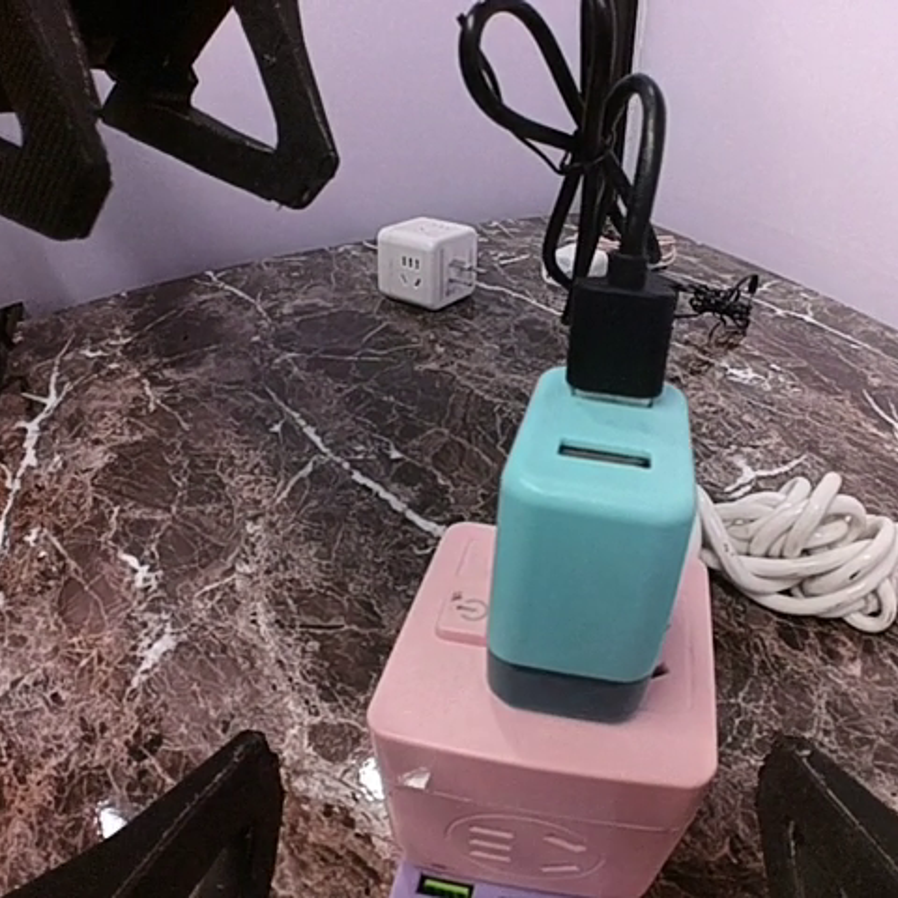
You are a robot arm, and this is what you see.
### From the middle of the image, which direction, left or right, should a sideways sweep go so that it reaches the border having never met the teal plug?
Left

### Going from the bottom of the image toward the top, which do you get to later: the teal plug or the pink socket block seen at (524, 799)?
The teal plug

